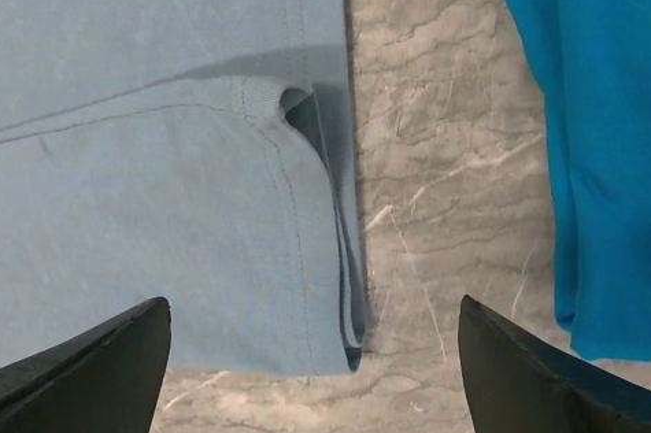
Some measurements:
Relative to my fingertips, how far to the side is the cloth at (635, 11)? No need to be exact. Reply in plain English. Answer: The lateral offset of the cloth at (635, 11) from the gripper fingertips is 9 cm right.
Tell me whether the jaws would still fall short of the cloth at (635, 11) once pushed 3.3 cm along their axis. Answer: yes
